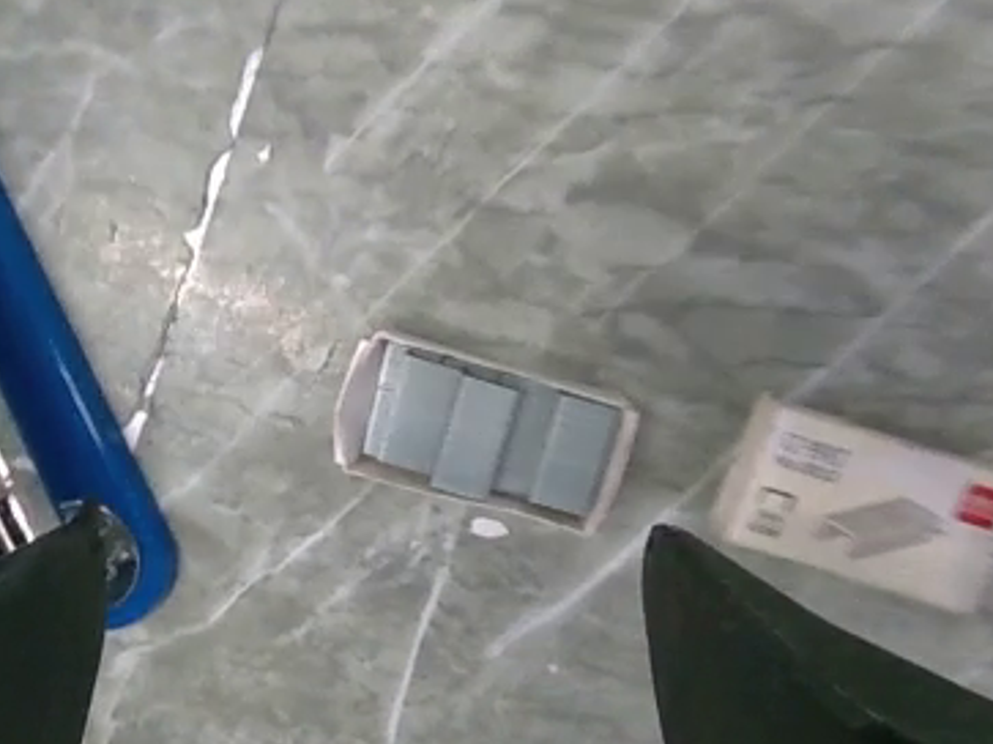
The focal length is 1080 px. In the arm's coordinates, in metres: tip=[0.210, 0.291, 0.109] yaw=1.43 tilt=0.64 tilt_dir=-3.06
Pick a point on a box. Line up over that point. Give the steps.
Box: pixel (860, 504)
Spot straight below the gripper: (453, 397)
Offset right in the image ≈ 0.083 m
Offset up in the image ≈ -0.018 m
Image right, in the arm's axes = (cos(yaw), sin(yaw)) = (cos(1.43), sin(1.43)) = (0.140, 0.990)
Image up, in the arm's axes = (-sin(yaw), cos(yaw)) = (-0.990, 0.140)
Move = offset right × image right + offset up × image up = 0.083 × (0.140, 0.990) + (-0.018) × (-0.990, 0.140) = (0.029, 0.080) m
Target = tip + move = (0.210, 0.291) + (0.029, 0.080) = (0.239, 0.371) m
Distance to move = √(0.029² + 0.080²) = 0.085 m
Lined up already (within 0.02 m)? 0.085 ≥ 0.02, so no
